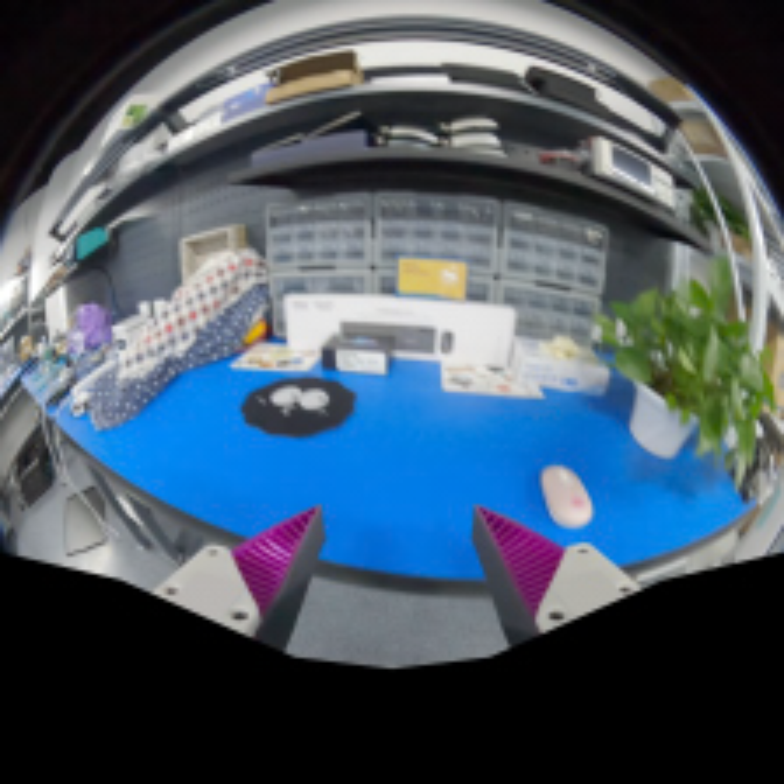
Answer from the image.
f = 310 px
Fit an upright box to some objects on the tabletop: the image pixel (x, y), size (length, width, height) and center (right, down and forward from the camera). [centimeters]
- pink computer mouse: [565, 495]; [9.4, 5.4, 3.4]; [21.1, 12.9, 31.8] cm

